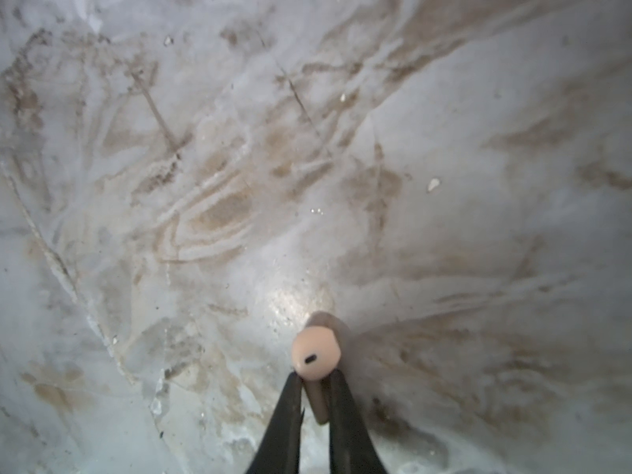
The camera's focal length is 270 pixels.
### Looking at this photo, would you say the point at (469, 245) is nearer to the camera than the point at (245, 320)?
Yep.

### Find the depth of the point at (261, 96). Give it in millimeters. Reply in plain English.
That's 89mm.

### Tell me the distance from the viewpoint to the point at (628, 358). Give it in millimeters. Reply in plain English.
Roughly 70mm from the viewpoint.

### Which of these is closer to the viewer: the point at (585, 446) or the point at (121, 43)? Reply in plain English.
It's the point at (585, 446).

